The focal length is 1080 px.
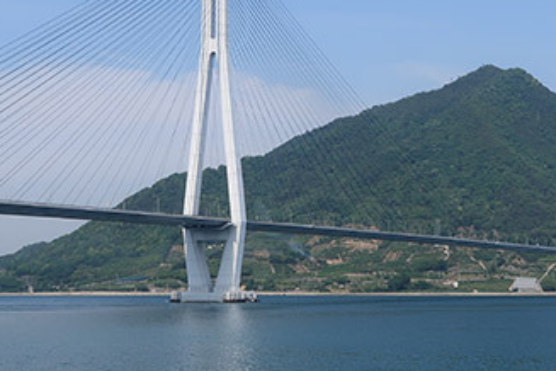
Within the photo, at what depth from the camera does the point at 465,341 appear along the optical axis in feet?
202

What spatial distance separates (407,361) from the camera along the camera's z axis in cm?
4785

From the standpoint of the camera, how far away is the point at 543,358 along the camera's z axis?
50.5 meters

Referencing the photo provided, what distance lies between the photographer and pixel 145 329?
234ft

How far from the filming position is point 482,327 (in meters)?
75.2

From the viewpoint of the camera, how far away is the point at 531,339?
63.3m

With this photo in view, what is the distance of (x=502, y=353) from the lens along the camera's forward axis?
53.0 meters

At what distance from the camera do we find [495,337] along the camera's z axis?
64458 mm

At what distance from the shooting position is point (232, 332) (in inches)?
2633
